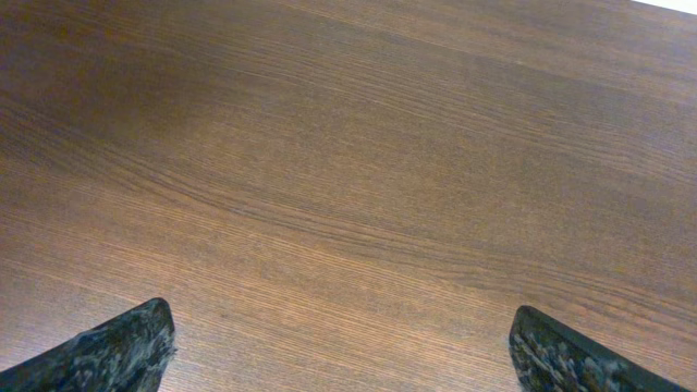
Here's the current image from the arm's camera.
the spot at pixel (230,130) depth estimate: 39.6cm
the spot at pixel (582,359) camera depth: 7.1cm
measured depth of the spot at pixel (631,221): 37.5cm
